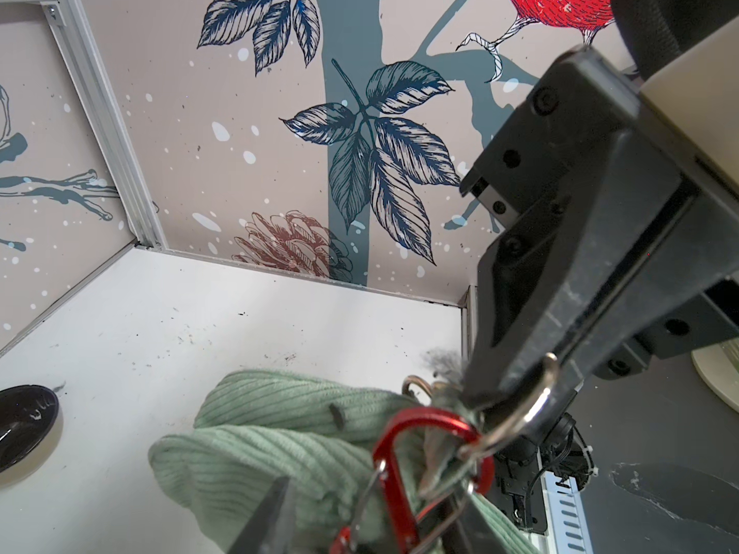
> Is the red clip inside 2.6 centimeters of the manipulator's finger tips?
Yes.
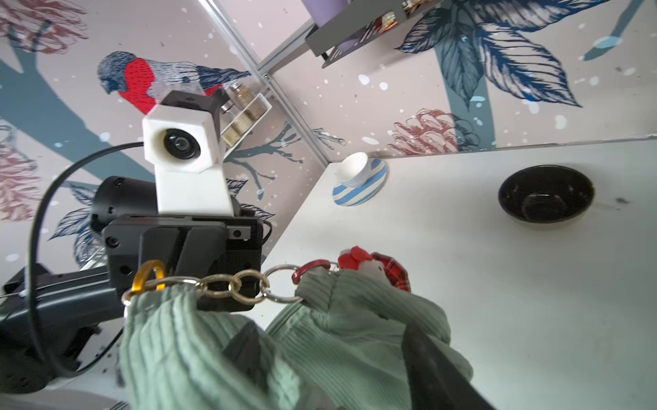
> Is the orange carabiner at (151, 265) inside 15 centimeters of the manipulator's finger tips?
Yes.
